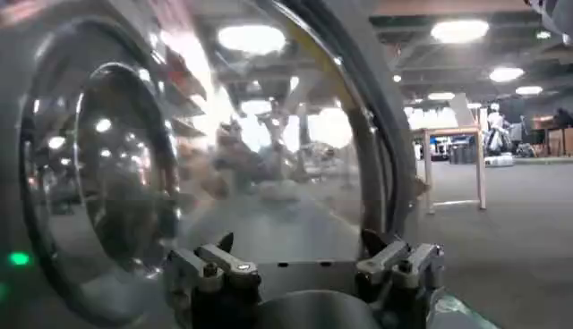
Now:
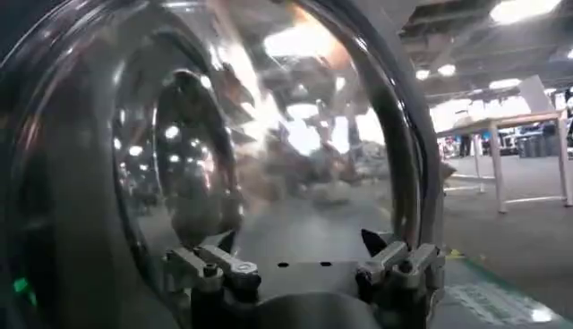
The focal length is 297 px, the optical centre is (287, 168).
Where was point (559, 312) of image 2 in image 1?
[464, 302]
